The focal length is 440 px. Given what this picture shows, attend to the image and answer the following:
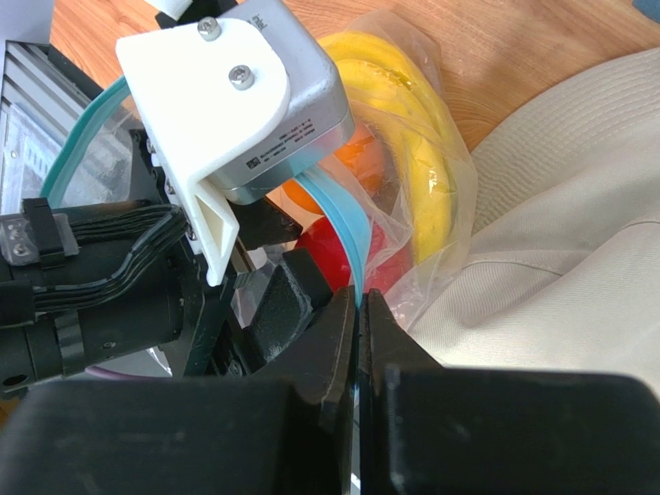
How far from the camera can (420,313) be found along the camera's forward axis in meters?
0.216

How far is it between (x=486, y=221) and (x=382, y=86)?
0.356 ft

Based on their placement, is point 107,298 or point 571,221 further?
point 571,221

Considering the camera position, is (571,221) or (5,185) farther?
(5,185)

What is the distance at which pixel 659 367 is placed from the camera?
172 millimetres

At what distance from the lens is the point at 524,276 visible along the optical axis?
0.657 ft

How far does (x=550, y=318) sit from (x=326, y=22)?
26.9 centimetres

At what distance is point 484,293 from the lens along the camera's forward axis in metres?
0.203

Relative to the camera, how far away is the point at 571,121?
244 millimetres

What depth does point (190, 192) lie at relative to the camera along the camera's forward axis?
109 millimetres

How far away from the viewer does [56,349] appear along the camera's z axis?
142 millimetres

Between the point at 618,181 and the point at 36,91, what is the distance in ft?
1.988

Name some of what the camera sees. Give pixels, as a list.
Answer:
- red apple (333, 256)

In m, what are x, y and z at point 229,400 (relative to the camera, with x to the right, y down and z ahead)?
(-0.007, 0.012, 0.034)

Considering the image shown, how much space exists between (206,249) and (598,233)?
17.5 centimetres

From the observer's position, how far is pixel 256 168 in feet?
0.376

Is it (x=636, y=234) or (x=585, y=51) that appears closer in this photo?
(x=636, y=234)

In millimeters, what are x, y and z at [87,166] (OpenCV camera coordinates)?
(-278, -94, 523)
